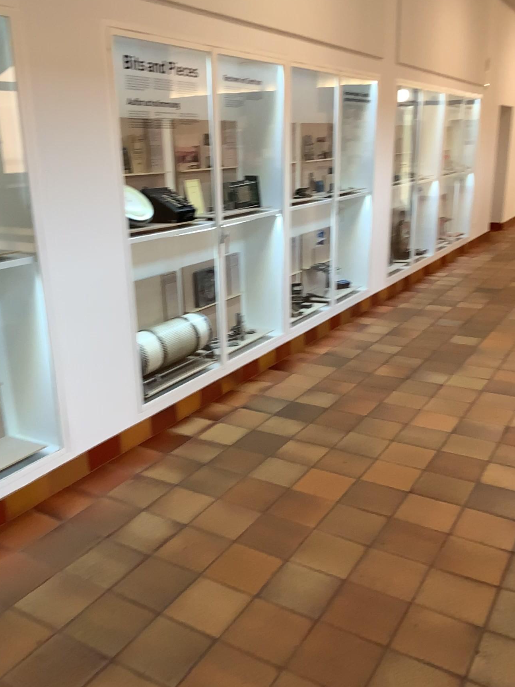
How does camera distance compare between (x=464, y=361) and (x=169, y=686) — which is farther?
(x=464, y=361)

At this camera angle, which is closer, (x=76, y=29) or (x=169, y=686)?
(x=169, y=686)

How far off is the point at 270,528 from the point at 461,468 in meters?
1.10

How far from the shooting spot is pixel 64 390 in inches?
122

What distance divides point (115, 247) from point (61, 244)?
0.38m

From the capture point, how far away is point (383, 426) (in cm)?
373

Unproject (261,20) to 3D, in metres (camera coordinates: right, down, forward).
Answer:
(0.02, -2.04, 4.02)

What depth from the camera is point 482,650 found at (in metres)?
2.07

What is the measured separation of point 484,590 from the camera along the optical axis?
234cm

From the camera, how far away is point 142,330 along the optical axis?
3831 millimetres

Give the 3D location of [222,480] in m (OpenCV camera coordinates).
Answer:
(-0.18, 0.69, 3.19)

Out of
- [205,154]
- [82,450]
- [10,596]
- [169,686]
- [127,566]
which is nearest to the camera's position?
[169,686]

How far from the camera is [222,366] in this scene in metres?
4.39

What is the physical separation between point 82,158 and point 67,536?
5.69ft

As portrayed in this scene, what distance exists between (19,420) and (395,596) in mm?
2057

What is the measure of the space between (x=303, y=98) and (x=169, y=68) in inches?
48.3

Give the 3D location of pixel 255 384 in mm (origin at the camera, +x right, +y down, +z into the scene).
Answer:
(-14, 288, 4432)

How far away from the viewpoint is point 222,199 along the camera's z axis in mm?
4491

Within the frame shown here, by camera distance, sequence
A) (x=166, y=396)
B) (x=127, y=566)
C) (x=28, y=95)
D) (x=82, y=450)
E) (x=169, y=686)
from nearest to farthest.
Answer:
(x=169, y=686)
(x=127, y=566)
(x=28, y=95)
(x=82, y=450)
(x=166, y=396)

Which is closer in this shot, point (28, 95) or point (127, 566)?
point (127, 566)

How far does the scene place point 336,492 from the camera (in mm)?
3038

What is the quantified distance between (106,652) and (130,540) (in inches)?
25.3

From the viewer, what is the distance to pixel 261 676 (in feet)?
6.52
